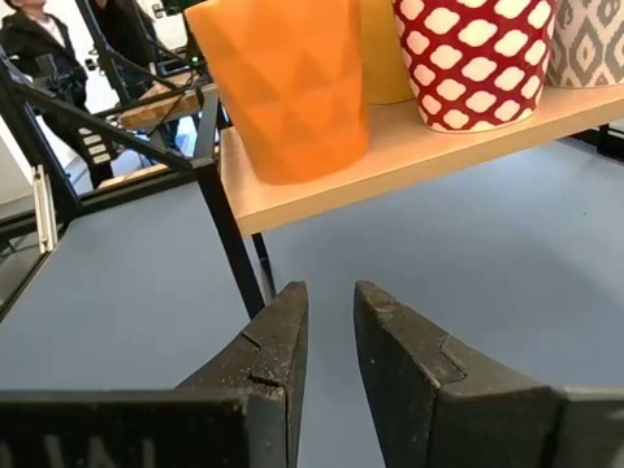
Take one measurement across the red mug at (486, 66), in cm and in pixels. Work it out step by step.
Physical span ≈ 7.3 cm
Opposite edges: (404, 66), (546, 66)
Span in pixels = 546 − 404 = 142 px
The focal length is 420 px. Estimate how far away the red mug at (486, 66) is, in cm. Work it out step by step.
Depth = focal length × physical span ÷ span in pixels = 420 × 7.3 ÷ 142 = 21.6 cm
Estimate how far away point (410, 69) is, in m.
0.24
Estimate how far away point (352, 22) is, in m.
0.20
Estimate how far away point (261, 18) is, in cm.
17.5
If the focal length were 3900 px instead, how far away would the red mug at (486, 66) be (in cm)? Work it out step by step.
Depth = focal length × physical span ÷ span in pixels = 3900 × 7.3 ÷ 142 = 200.5 cm
